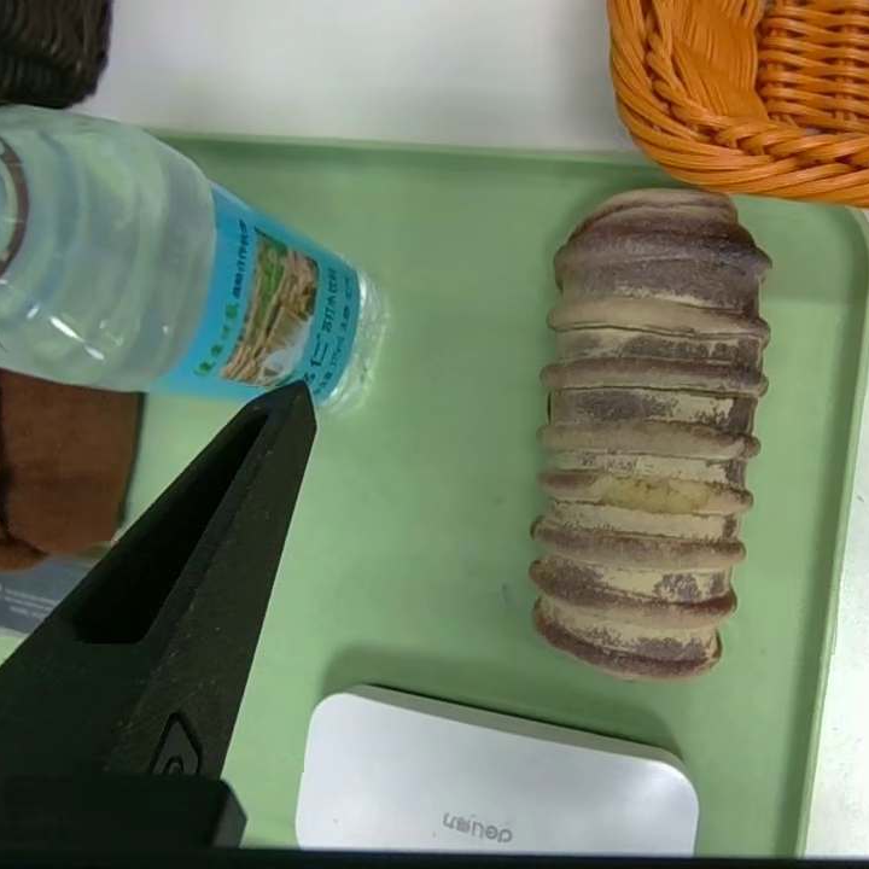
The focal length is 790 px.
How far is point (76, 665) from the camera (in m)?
0.074
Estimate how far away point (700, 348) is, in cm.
23.3
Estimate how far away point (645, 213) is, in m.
0.242
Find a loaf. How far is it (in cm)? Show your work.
Pixel: (651, 427)
Edges: (546, 422), (759, 444)
Apparent size = sqrt((759 - 546)^2 + (444 - 422)^2) = 214 px
Actual size: about 6.6 cm
Distance = focal length * actual size / apparent size = 790 * 6.6 / 214 = 24.4 cm
